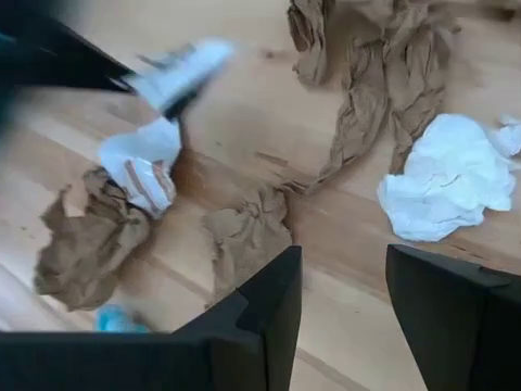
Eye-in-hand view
[request] distance left right from fingers to the white paper wad @ column 450, row 173? Report lengths in metres.
[reply] Right by 0.060 meters
[request] How far sideways, vertically and forward or back is the slip @ column 186, row 66 from the tool tip? Report lengths in metres.
[reply] Left by 0.076 meters, up by 0.055 meters, forward by 0.099 meters
